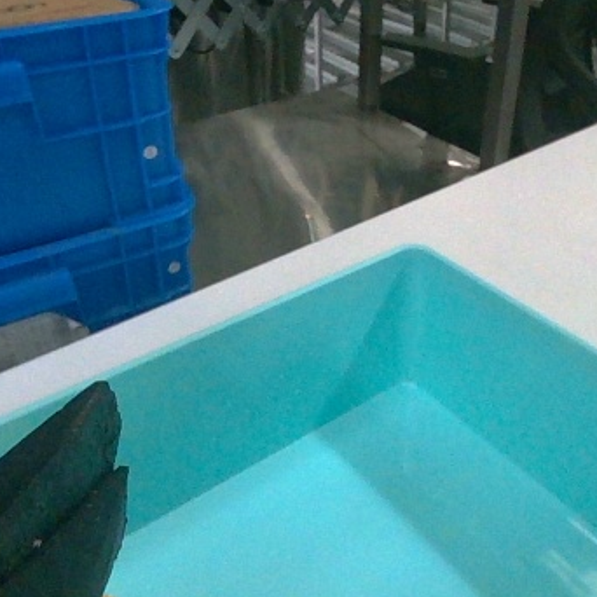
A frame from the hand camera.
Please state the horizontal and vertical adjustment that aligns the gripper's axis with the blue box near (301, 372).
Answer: 3.5 cm left, 19.4 cm down.
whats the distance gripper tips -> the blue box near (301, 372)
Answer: Roughly 29.6 cm.
